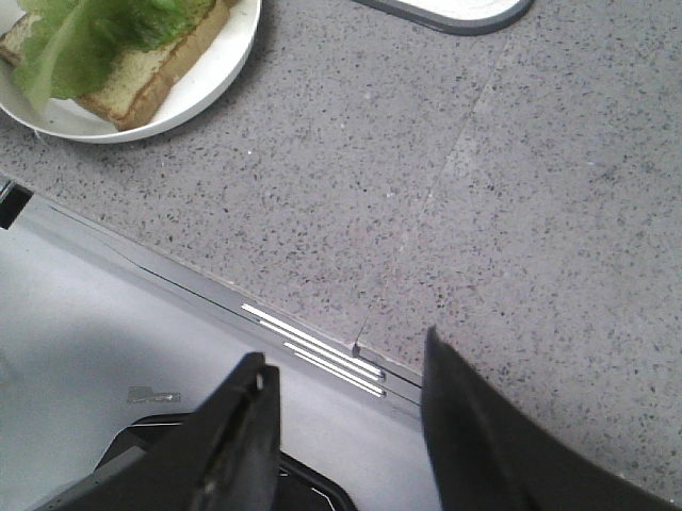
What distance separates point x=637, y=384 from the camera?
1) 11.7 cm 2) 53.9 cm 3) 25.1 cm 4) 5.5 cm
3)
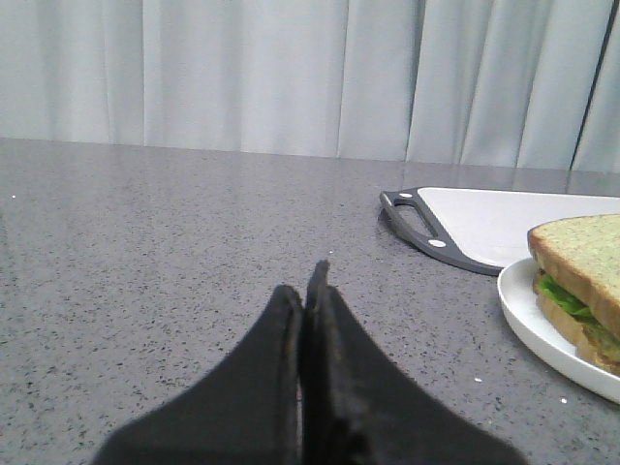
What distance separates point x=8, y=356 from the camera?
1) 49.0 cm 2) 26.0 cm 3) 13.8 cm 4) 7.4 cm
2)
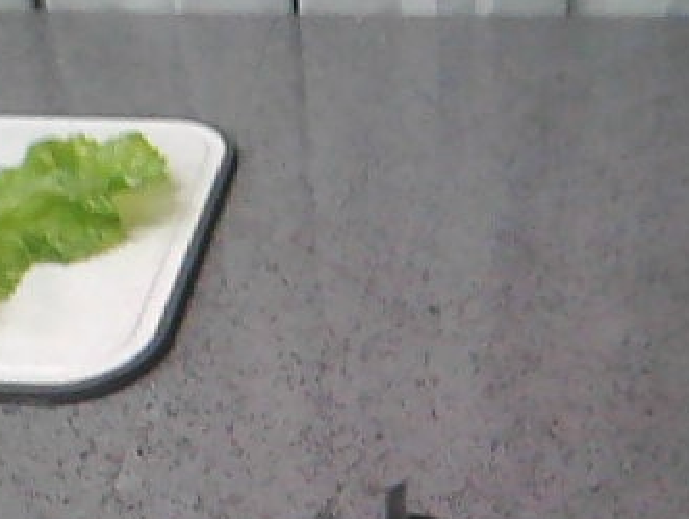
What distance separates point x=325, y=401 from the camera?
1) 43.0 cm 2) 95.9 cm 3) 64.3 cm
1)
